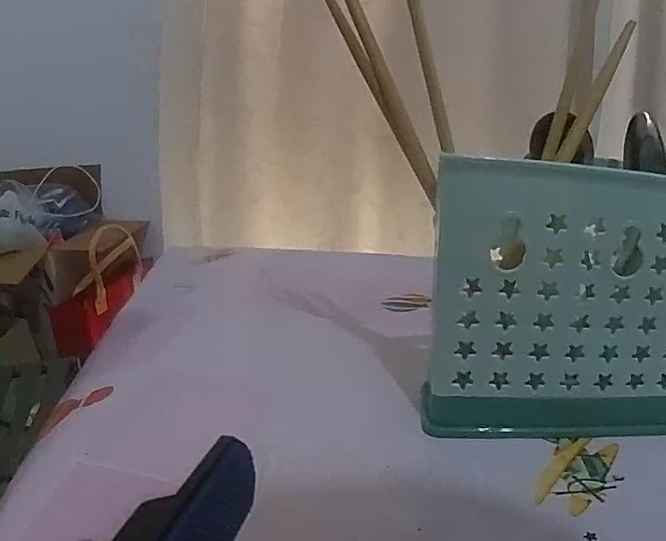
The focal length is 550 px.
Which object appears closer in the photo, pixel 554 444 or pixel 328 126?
pixel 554 444

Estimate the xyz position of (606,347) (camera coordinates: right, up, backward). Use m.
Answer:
(0.136, -0.039, -0.252)

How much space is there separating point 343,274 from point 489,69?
1157mm

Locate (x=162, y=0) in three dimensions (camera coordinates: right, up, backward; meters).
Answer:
(-0.439, 0.629, -1.169)

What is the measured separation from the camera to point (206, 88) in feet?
4.889

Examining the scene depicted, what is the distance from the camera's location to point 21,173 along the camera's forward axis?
4.192 feet

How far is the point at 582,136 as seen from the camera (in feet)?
0.862

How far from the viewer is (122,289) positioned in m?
1.188

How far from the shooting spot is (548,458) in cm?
25.0

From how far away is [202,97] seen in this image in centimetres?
149.4

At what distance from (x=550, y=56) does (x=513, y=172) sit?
4.592ft

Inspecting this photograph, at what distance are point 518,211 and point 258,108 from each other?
4.484 feet

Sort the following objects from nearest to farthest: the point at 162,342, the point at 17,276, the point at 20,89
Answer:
the point at 162,342 < the point at 17,276 < the point at 20,89

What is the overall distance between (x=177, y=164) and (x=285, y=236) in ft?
1.254

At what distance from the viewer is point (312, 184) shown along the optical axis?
1.546 meters

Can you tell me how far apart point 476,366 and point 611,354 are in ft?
0.233

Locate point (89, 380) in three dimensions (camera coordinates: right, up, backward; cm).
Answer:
(-16.0, -6.7, -32.9)

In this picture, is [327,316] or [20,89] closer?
[327,316]

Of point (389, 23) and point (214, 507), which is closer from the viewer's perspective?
point (214, 507)

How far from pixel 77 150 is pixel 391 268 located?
1.091 m

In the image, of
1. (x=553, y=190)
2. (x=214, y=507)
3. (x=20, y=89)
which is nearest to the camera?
(x=214, y=507)

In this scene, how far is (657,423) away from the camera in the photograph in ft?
0.852

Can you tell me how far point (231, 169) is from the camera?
1.546 meters
